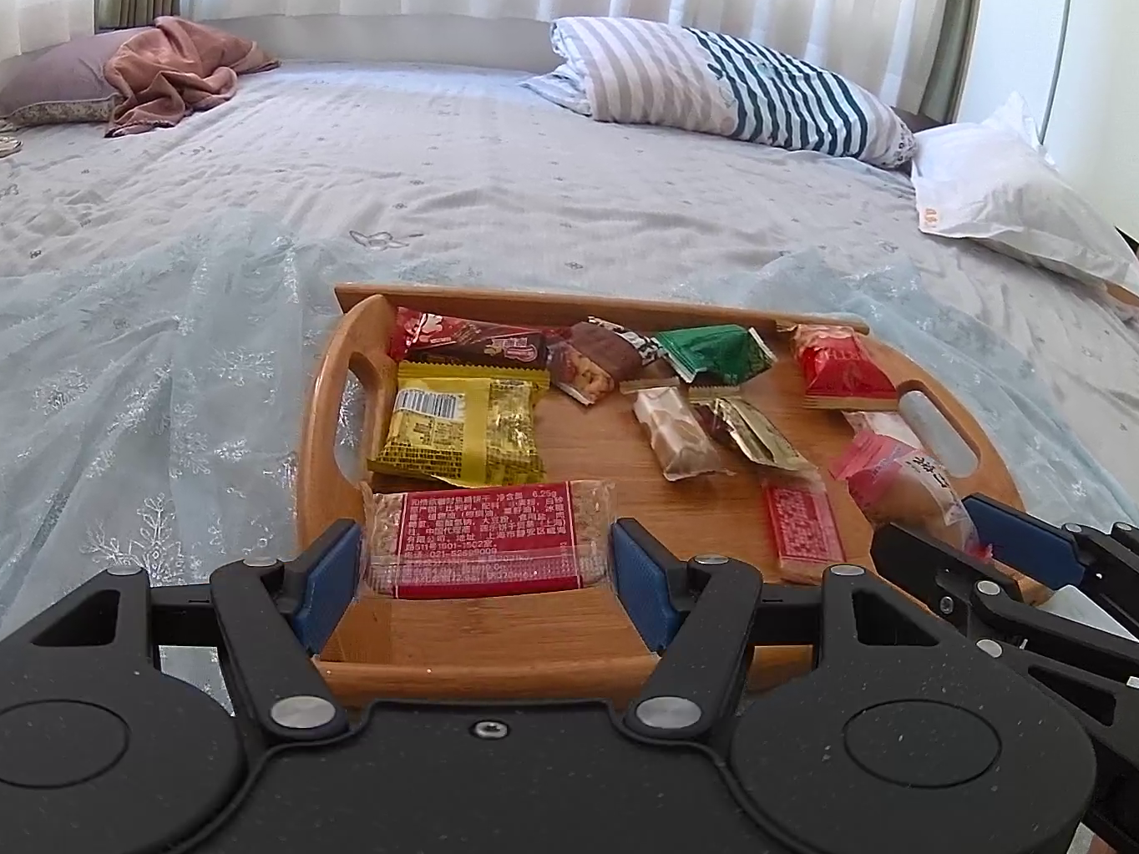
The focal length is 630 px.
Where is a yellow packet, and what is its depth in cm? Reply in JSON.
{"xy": [463, 425], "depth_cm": 27.6}
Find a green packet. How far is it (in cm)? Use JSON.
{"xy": [732, 354], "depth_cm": 34.2}
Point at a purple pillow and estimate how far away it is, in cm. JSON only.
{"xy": [64, 86], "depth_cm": 84.8}
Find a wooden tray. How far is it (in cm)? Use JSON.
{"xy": [569, 644], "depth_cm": 20.5}
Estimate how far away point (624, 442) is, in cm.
30.0
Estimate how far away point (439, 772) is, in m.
0.051
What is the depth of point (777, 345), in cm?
39.3
